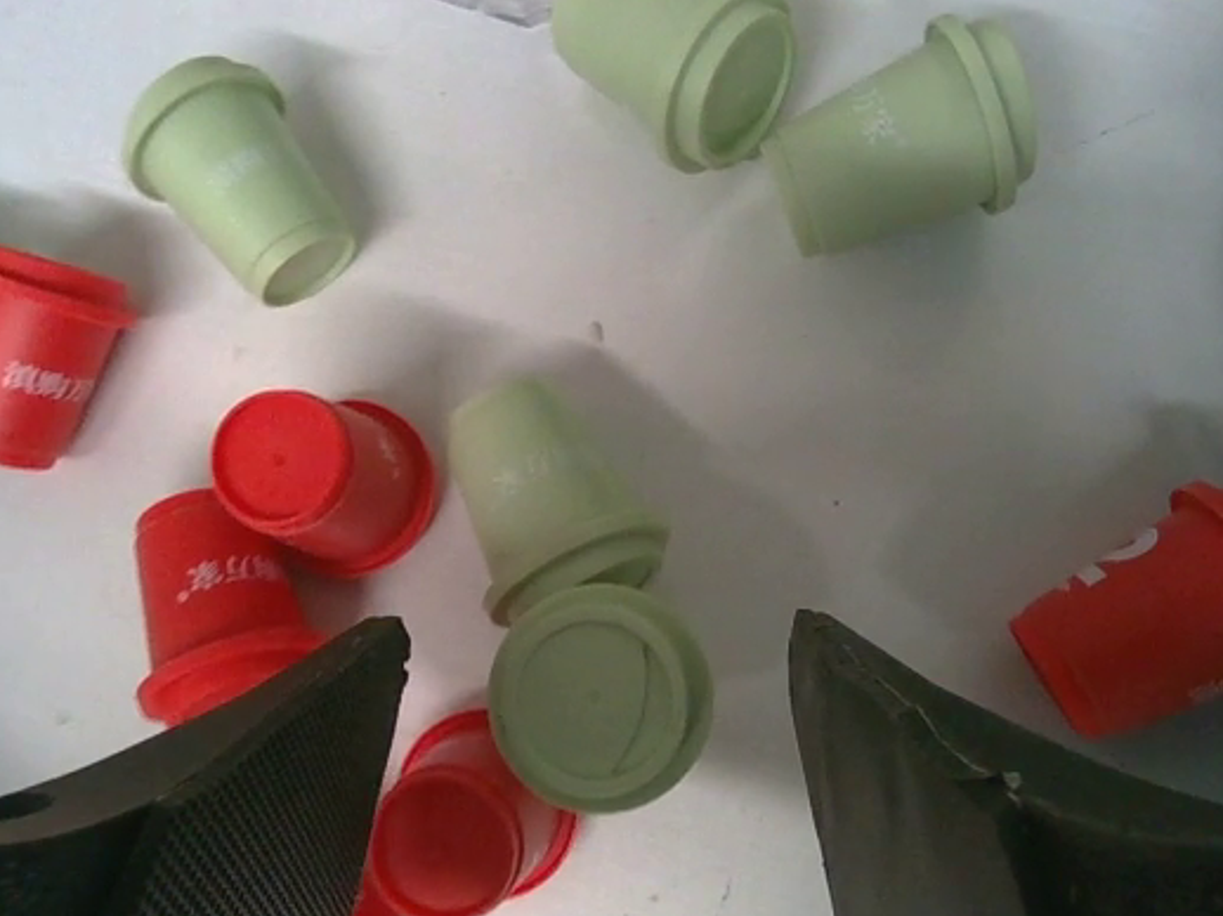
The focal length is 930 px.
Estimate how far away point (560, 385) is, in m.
0.193
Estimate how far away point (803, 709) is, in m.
0.139
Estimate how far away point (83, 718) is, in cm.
20.2
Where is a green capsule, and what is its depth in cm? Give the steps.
Position in the image: (596, 709)
Opposite edges: (602, 584), (602, 813)
Apparent span = 813 - 584 = 229 px
Physical span ≈ 3.6 cm
Depth = focal length * physical span / apparent span = 930 * 3.6 / 229 = 14.6 cm
